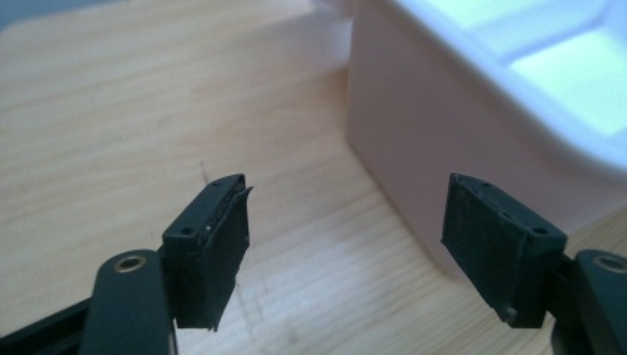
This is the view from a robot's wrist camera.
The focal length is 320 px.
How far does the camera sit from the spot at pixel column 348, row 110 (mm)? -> 232
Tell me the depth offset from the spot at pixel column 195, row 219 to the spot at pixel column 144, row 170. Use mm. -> 166
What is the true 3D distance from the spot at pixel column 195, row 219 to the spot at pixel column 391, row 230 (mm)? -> 163
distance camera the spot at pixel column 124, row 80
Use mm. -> 292
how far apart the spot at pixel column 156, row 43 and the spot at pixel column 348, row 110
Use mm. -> 222
